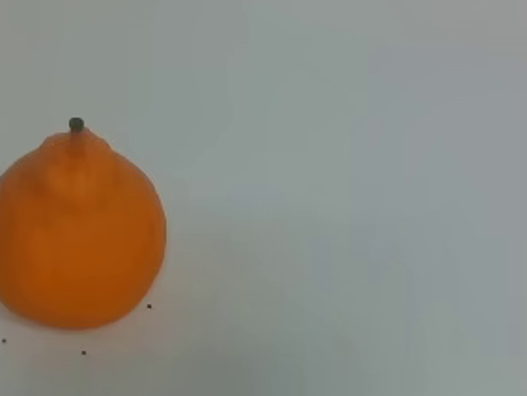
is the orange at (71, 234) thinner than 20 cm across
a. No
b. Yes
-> b.
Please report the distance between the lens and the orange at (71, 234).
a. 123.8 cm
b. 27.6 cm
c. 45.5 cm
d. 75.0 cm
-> c.
